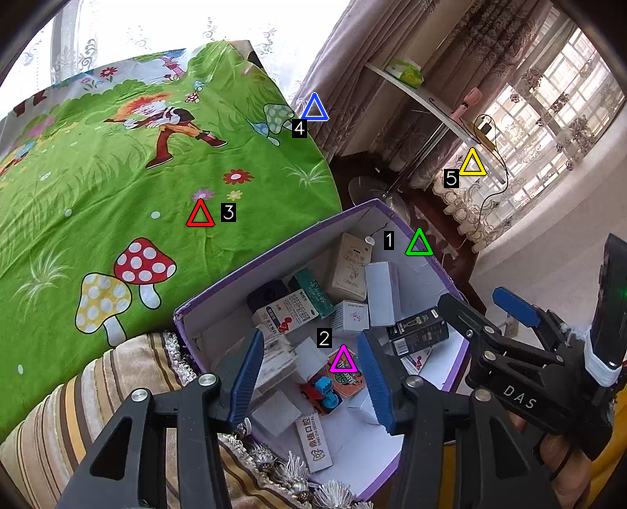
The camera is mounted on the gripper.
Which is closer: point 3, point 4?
point 3

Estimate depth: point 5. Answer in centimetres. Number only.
114.0

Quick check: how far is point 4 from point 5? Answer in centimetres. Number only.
105.4

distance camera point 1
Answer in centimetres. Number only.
31.7

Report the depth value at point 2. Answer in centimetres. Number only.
29.9

